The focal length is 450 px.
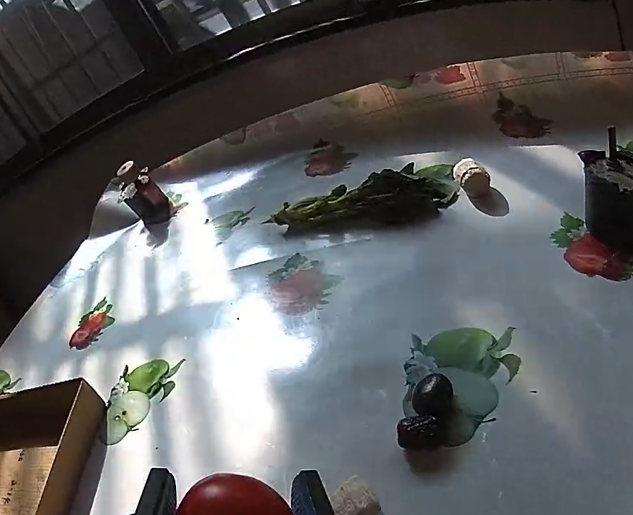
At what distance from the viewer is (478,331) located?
28.8 centimetres

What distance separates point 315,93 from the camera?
1.218 metres

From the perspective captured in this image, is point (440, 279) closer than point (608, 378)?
No

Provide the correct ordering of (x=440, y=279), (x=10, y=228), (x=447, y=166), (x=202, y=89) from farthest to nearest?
(x=10, y=228), (x=202, y=89), (x=447, y=166), (x=440, y=279)

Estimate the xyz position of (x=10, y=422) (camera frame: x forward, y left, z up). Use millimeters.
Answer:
(364, 322, -162)

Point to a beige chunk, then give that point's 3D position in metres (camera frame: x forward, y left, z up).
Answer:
[353, 498], at (0.202, -0.023, -0.120)

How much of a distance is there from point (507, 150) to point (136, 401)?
471 mm

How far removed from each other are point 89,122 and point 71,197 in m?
0.300

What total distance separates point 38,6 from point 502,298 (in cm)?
171.6

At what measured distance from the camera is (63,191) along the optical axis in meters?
1.495

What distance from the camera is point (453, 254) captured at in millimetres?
362

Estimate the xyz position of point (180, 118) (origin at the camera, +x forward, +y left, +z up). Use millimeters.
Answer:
(1304, 397, 449)

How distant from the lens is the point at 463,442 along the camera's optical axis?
0.227 metres

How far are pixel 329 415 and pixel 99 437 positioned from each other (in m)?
0.204

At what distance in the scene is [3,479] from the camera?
30.4 centimetres

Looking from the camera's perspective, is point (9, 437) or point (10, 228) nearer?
point (9, 437)

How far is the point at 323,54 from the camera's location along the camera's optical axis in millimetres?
1149

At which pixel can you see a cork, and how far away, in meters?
(474,178), 0.402 meters

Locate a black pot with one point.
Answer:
[613, 203]

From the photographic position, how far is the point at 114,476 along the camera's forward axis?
0.917 ft
